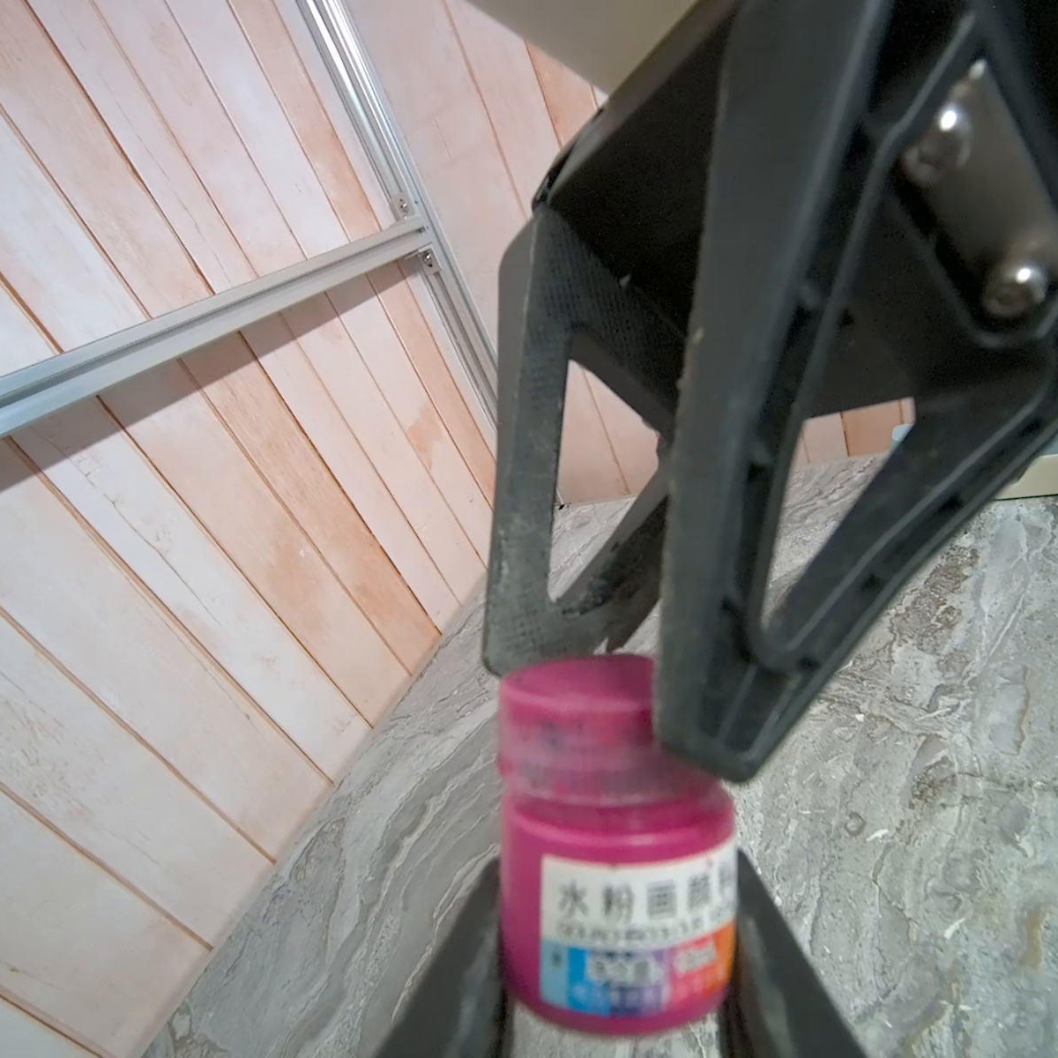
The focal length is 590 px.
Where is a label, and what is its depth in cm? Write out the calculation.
Location: (638, 923)
Edge pixels: (540, 927), (733, 927)
Apparent size = 733 - 540 = 193 px
Actual size ≈ 2.3 cm
Depth = focal length · actual size / apparent size = 590 · 2.3 / 193 = 7.0 cm
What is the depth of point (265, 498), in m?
0.545
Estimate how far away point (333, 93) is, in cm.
64.1
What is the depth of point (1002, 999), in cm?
26.1
